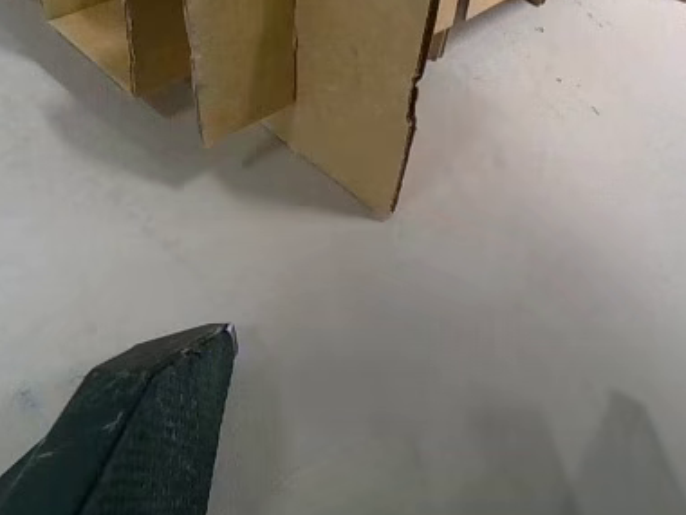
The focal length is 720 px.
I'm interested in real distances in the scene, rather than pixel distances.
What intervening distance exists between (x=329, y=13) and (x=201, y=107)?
0.081 feet

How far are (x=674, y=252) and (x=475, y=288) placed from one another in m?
0.04

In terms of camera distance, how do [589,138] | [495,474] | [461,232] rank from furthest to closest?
[589,138] → [461,232] → [495,474]

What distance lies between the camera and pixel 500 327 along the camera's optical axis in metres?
0.11

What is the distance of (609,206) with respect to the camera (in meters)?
0.14

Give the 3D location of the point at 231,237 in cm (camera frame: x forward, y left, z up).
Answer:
(11.9, 1.8, 0.3)

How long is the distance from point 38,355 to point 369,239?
53mm

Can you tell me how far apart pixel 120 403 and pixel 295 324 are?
0.04m

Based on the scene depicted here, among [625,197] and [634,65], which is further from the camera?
[634,65]

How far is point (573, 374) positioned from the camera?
0.362 ft

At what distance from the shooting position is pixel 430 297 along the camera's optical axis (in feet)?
0.38

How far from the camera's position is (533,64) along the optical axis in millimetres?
165

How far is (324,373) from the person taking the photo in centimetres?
10.5

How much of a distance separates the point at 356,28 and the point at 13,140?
61 mm

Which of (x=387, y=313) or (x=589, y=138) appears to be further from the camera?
(x=589, y=138)

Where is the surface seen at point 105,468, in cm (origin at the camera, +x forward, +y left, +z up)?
(6.5, 2.1, -1.9)

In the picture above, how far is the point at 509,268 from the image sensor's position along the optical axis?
0.12 metres

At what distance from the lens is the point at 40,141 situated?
12.6 centimetres

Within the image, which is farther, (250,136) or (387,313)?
(250,136)

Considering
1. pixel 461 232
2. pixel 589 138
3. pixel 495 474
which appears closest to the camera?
pixel 495 474

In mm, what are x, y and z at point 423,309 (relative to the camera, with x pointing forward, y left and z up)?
(115, -13, -9)

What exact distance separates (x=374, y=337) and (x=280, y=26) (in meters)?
0.05

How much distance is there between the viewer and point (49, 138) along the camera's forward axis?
0.418ft
